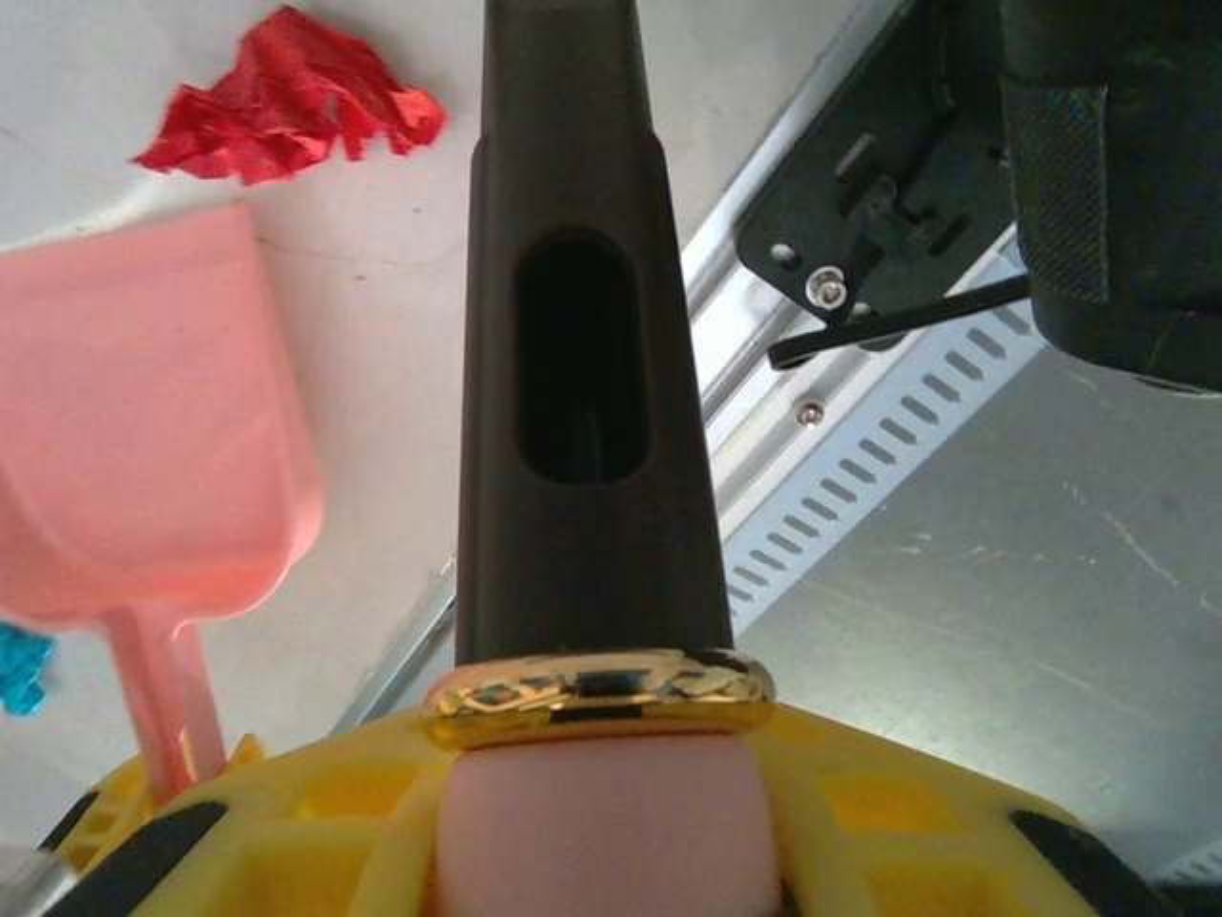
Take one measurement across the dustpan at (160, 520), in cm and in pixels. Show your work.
Real size ~ 19.3 cm
Edge pixels: (160, 224), (160, 797)
Apparent size = 797 - 224 = 573 px
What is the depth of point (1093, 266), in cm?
12.6
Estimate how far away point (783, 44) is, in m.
0.215
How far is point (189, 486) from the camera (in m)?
0.294
